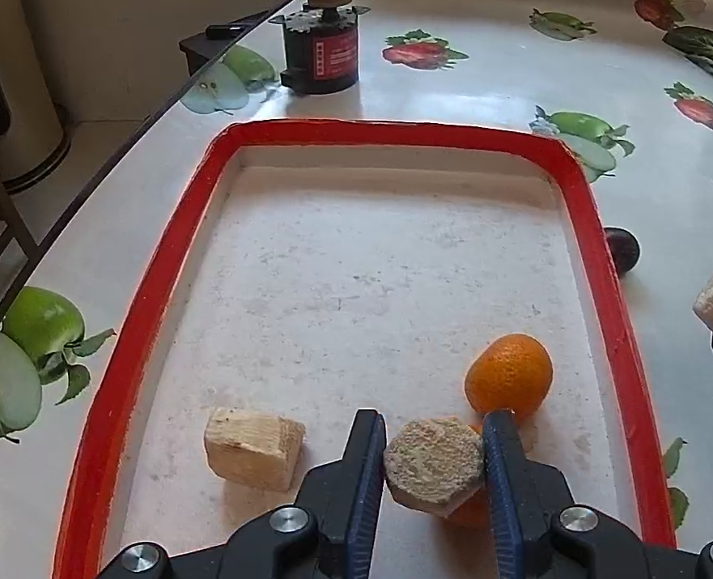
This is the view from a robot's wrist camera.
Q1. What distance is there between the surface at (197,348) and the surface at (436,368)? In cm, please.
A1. I get 10.7 centimetres.

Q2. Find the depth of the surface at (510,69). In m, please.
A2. Looks like 0.388 metres.

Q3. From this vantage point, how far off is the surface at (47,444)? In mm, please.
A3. It's 187 millimetres away.

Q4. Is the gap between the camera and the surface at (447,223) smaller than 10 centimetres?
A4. no

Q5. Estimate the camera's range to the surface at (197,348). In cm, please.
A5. Approximately 21.8 centimetres.

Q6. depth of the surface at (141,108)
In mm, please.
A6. That's 1758 millimetres.

